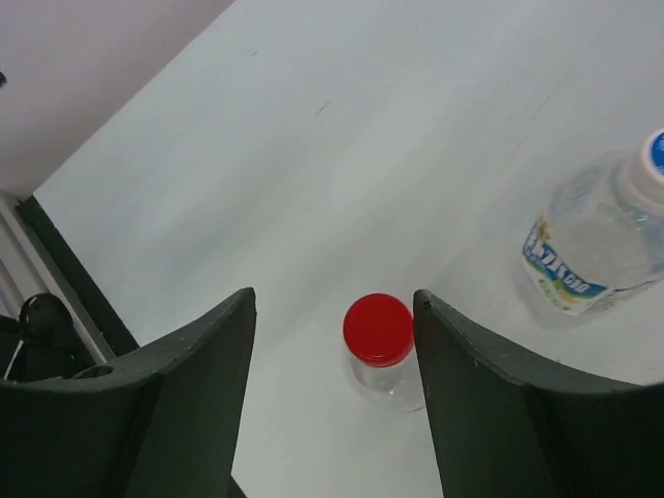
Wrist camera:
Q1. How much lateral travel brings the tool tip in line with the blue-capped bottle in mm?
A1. 122mm right

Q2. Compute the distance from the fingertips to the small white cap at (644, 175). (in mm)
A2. ~128mm

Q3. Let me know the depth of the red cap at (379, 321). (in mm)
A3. ~175mm

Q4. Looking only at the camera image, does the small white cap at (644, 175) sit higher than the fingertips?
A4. yes

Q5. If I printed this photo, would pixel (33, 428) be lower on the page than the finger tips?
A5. yes

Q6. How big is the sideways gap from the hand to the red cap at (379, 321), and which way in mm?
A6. 20mm right

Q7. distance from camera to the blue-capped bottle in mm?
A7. ~189mm

